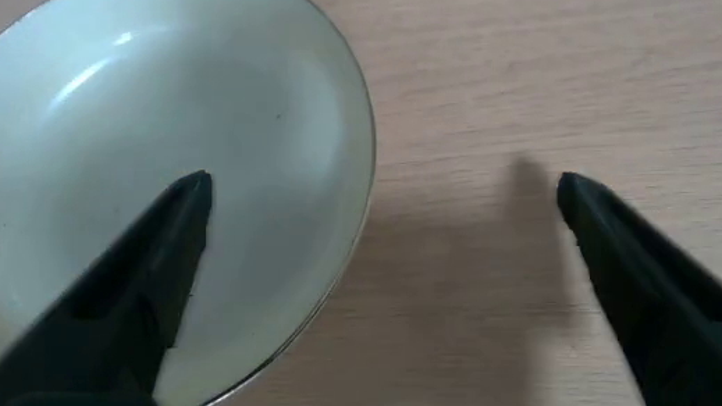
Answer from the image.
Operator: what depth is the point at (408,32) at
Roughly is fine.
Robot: It's roughly 6 inches from the lens.
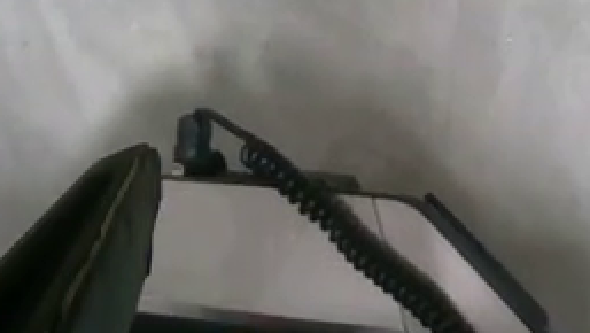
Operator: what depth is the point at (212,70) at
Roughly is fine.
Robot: It's roughly 32 inches from the lens.
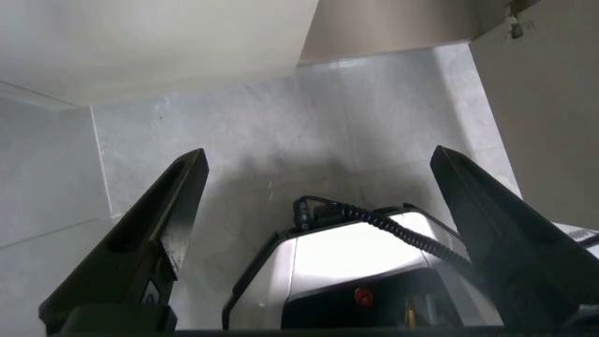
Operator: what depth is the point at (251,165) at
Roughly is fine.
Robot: It's roughly 27 inches from the lens.
